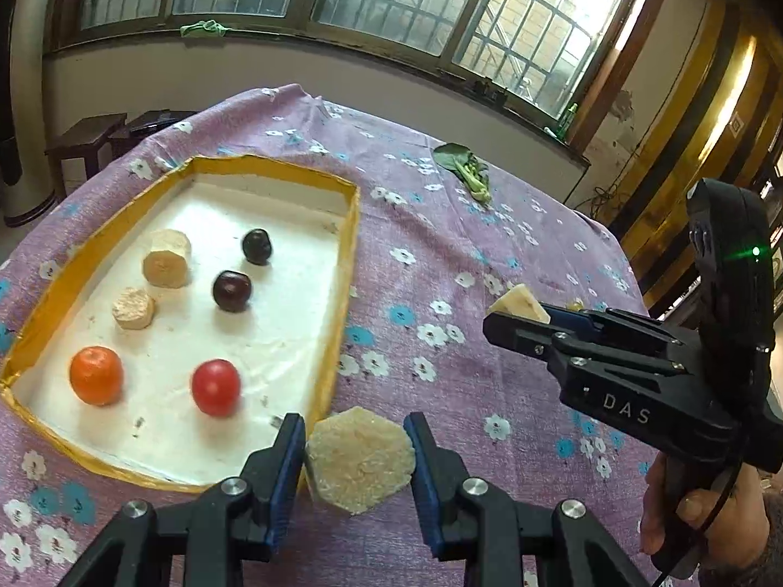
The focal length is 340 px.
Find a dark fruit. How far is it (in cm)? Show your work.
Location: (231, 291)
Opposite edges: (226, 310), (236, 272)
Size in the image = sqrt((236 - 226)^2 + (310 - 272)^2) = 39 px
Real size: about 2.7 cm
Depth = focal length * real size / size in the image = 340 * 2.7 / 39 = 23.5 cm
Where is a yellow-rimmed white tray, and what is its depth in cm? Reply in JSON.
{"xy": [152, 438], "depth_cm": 16.0}
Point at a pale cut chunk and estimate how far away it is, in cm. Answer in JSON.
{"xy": [358, 456], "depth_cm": 9.5}
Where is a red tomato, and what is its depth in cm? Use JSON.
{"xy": [216, 384], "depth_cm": 16.8}
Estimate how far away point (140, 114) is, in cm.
106.6
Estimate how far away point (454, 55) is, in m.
0.983
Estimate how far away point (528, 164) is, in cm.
119.3
